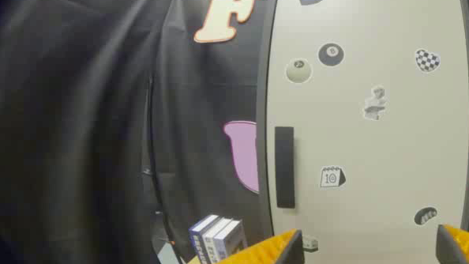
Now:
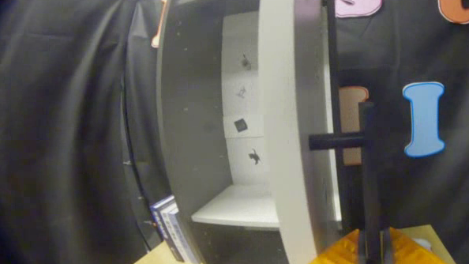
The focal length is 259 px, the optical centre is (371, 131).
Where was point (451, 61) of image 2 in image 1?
out of view
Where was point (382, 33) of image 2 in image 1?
hidden
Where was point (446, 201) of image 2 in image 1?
out of view
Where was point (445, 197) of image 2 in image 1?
out of view
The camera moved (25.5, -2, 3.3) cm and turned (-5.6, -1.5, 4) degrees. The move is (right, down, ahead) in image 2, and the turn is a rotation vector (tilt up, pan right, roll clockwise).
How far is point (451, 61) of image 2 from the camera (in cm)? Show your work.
Same point in image 1: out of view, so can't triangulate
Depth by eye ≈ 84.4 cm
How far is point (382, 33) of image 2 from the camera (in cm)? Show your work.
Same point in image 1: hidden, so can't triangulate
Depth by eye ≈ 80.2 cm
